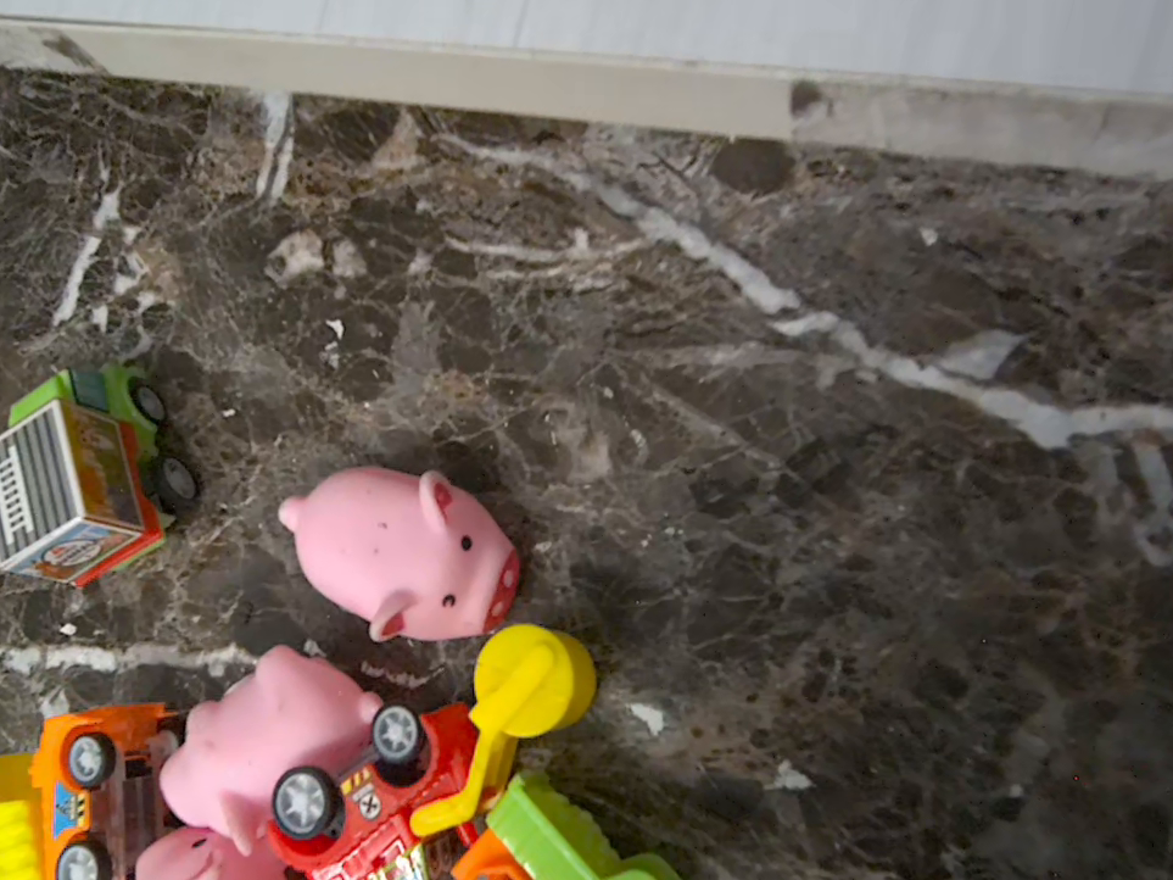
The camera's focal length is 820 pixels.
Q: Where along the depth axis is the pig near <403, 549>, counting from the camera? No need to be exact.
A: 0.16 m
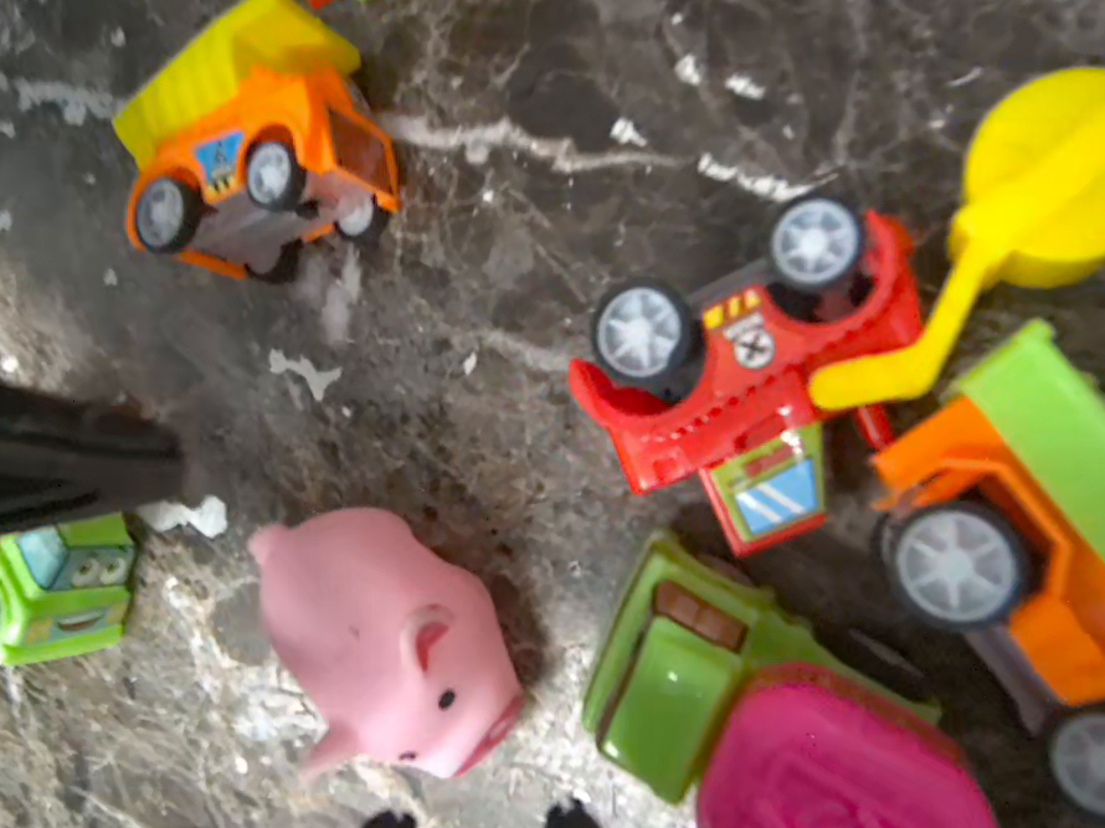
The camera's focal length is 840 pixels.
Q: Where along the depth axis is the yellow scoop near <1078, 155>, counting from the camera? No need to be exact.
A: 0.09 m
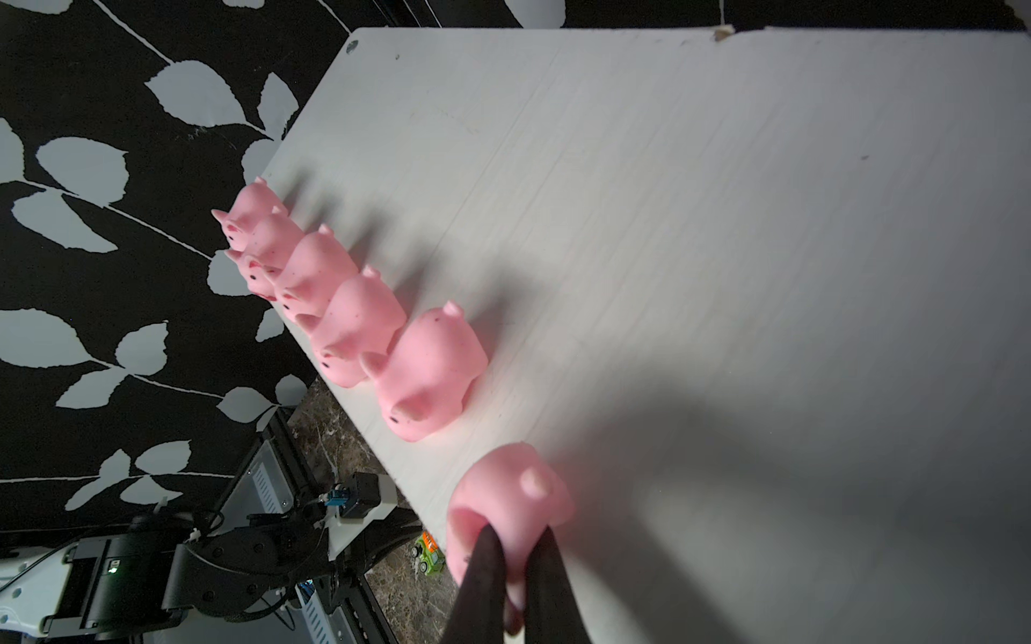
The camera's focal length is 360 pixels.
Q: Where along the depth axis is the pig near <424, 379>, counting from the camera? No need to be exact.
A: 0.12 m
